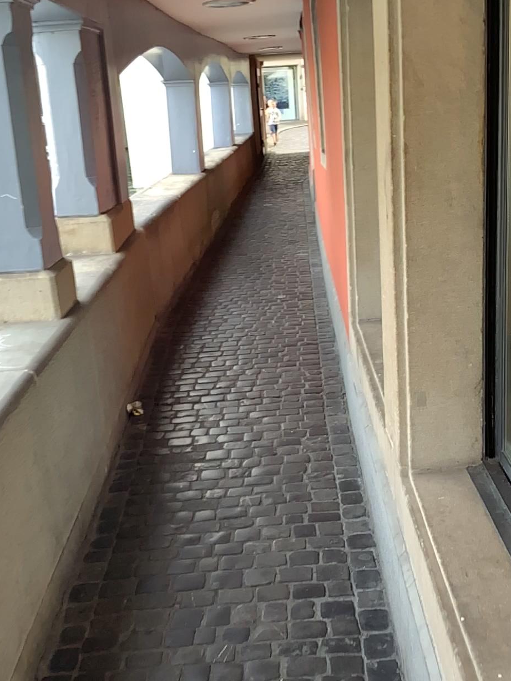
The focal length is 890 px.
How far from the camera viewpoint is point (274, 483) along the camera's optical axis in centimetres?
341

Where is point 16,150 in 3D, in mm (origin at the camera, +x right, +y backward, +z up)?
(-843, -3198, 671)

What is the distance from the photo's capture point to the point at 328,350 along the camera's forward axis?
16.2 feet

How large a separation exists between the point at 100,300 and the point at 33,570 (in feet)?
6.09

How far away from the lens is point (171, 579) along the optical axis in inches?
110

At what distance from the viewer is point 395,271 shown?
2103 mm

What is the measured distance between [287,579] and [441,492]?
824 millimetres

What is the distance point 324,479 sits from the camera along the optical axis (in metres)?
3.41

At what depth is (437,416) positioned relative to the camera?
217 centimetres

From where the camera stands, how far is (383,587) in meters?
2.43

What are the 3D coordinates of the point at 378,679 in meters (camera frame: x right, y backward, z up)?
(0.32, -2.24, -0.87)

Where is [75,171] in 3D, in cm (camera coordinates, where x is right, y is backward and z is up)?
(-93, -468, 88)

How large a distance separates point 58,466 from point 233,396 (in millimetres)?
1589

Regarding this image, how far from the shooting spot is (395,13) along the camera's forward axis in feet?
6.44

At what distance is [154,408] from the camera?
4355 millimetres

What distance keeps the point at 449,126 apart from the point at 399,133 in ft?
0.37
